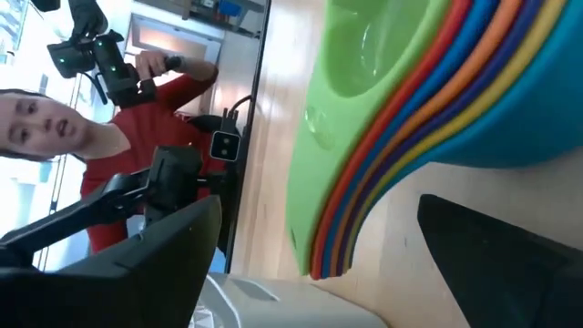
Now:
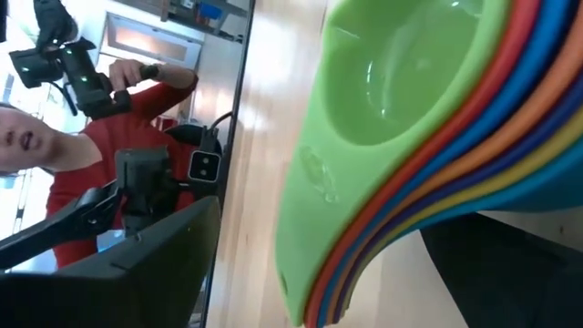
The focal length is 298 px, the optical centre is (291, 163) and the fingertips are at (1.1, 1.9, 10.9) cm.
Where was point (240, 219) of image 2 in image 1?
[258, 193]
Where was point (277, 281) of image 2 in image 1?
[288, 240]
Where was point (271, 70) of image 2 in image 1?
[286, 61]
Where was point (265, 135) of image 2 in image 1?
[280, 121]
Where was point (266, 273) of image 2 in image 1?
[281, 244]
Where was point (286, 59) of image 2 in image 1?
[300, 48]
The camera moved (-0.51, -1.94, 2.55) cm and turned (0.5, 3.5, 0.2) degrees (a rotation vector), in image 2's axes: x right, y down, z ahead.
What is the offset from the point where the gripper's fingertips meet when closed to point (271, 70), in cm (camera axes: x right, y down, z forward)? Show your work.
Same point in image 1: (286, 61)
Lens distortion: small
Corrected for the turn = (286, 61) rotated by (-0.5, -3.5, -0.2) degrees = (267, 64)
Disparity in y = 64 - 70 = -6 px, too small to triangulate
Depth ≈ 34.3 cm
Right of the camera = (x - centre x) × depth / focal length = (271 - 291) × 34.3 / 298 = -2.3 cm
Down from the camera = (y - centre y) × depth / focal length = (70 - 163) × 34.3 / 298 = -10.7 cm
Offset = (right, down, depth) - fingertips = (-2.3, -10.7, 34.3) - (1.1, 1.9, 10.9) = (-3.4, -12.6, 23.4) cm
Between the fingers? no
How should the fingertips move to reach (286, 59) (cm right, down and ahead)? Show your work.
Same point in image 1: (300, 48)
Lens distortion: small
Corrected for the turn = (300, 48) rotated by (-0.5, -3.5, -0.2) degrees = (281, 51)
Disparity in y = 51 - 59 = -8 px, too small to triangulate
Depth ≈ 30.4 cm
Right of the camera = (x - centre x) × depth / focal length = (286 - 291) × 30.4 / 298 = -0.5 cm
Down from the camera = (y - centre y) × depth / focal length = (59 - 163) × 30.4 / 298 = -10.6 cm
Offset = (right, down, depth) - fingertips = (-0.5, -10.6, 30.4) - (1.1, 1.9, 10.9) = (-1.6, -12.5, 19.5) cm
Between the fingers? no
